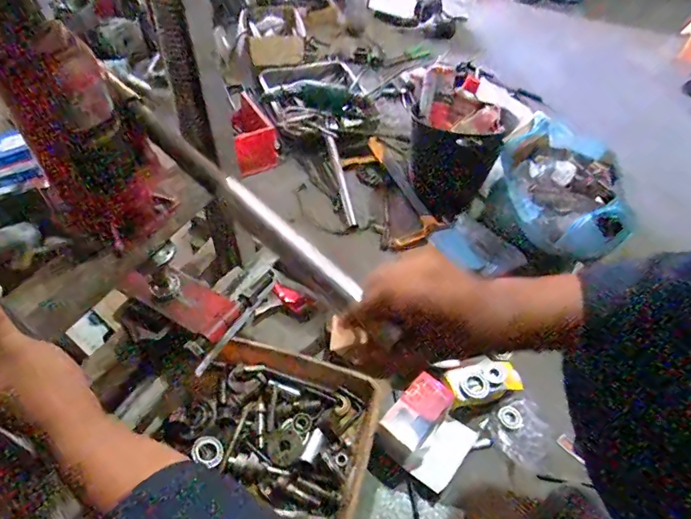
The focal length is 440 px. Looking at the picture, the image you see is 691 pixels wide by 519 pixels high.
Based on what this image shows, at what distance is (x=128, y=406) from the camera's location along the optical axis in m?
0.692

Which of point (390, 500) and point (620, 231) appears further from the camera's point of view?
point (620, 231)

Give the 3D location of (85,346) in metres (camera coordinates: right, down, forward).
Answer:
(-0.407, 0.137, 0.696)

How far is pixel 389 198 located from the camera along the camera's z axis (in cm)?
112.5

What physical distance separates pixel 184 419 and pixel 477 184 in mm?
743

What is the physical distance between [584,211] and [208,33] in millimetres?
1253

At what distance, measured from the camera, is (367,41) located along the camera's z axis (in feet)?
5.757

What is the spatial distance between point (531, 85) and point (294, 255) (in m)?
2.435

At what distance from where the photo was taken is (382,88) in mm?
1476

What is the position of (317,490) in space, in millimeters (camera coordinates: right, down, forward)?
(-41, 343, 661)

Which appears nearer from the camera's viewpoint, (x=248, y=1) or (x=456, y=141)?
(x=456, y=141)

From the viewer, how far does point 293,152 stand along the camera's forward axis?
123.2 centimetres

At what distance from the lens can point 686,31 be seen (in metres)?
1.706

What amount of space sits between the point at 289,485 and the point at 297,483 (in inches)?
0.48

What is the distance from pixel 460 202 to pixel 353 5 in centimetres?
119.2

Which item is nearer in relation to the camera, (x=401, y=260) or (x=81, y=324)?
(x=81, y=324)

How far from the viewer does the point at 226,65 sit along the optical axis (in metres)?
1.485

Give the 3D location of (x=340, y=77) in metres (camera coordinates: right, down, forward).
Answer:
(-0.016, -0.583, 1.428)

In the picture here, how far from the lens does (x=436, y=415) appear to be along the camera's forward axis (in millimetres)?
744

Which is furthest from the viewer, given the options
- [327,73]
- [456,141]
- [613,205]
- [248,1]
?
[248,1]

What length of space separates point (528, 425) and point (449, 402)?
0.132 metres

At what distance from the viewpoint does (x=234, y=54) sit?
1480 millimetres

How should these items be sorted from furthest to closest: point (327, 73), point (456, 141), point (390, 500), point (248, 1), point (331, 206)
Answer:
point (248, 1), point (327, 73), point (331, 206), point (456, 141), point (390, 500)
